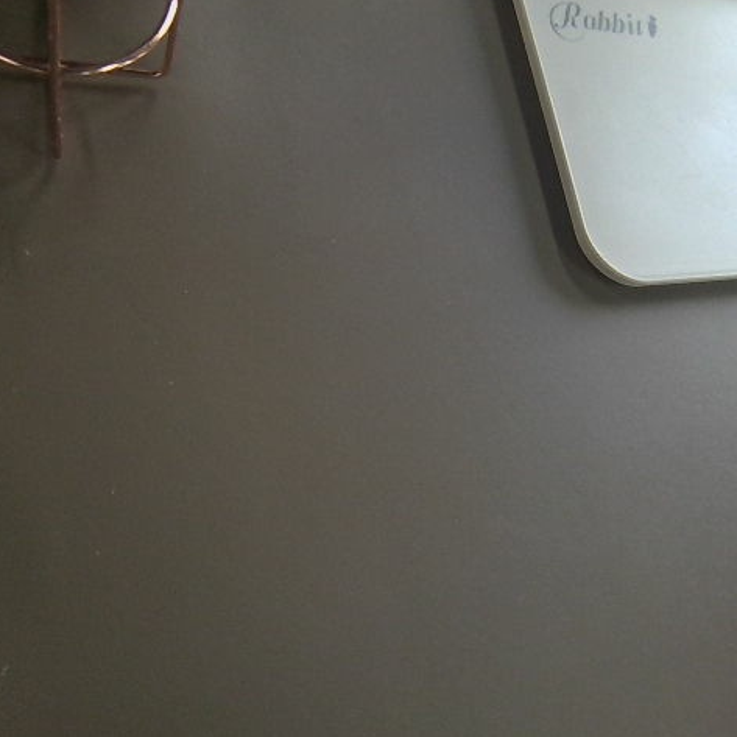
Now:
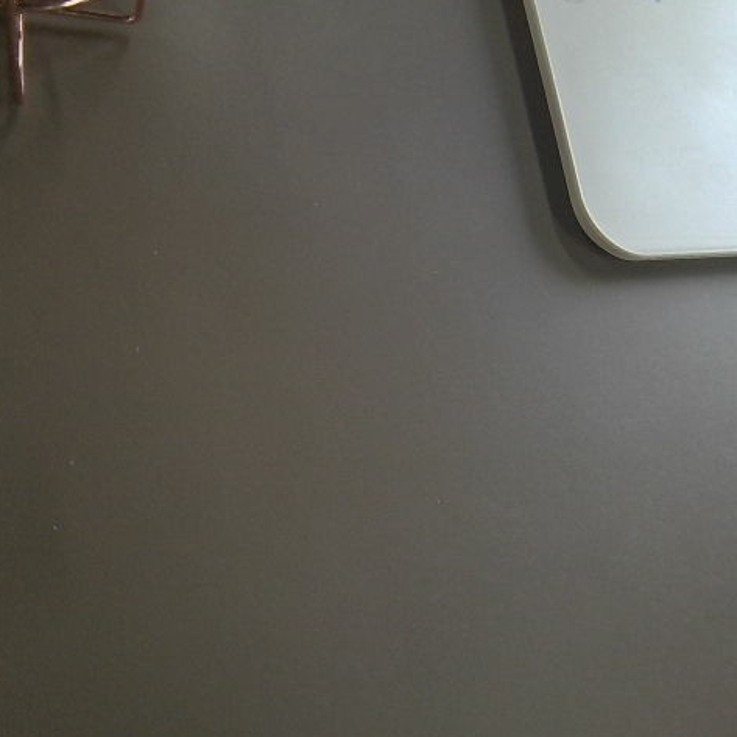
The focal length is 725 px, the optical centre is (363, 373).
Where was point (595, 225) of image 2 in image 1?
[598, 252]
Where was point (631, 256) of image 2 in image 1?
[633, 282]
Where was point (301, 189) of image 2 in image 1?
[320, 228]
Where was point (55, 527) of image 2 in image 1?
[99, 553]
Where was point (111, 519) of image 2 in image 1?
[150, 544]
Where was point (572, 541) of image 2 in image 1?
[585, 557]
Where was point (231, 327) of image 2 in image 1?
[257, 361]
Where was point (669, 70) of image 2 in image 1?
[665, 103]
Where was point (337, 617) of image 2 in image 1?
[363, 634]
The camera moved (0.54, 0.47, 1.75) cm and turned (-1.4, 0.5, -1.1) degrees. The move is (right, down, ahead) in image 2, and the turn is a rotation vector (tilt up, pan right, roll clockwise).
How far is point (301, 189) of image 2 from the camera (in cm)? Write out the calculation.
Match in image 1: (320, 228)
Lens distortion: small
Corrected for the turn = (320, 228) rotated by (1.4, -0.5, 1.1) degrees = (316, 209)
Parallax in y = 209 - 189 = 20 px
Pixels from centre = 209 - 373 = -164 px
Depth = (focal length * move down - pixels from centre * move ahead) / parallax = (725 * 0.47 - (-164) * 1.75) / 20 = (340.75 - (-287)) / 20 = 627.75 / 20 = 31.4 cm
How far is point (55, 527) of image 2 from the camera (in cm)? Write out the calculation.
Match in image 1: (99, 553)
Lens distortion: small
Corrected for the turn = (99, 553) rotated by (1.4, -0.5, 1.1) degrees = (90, 530)
Parallax in x = 90 - 55 = 35 px
Pixels from centre = 90 - 363 = -273 px
Depth = (focal length * move right - pixels from centre * move ahead) / parallax = (725 * 0.54 - (-273) * 1.75) / 35 = (391.5 - (-477.75)) / 35 = 869.25 / 35 = 24.8 cm
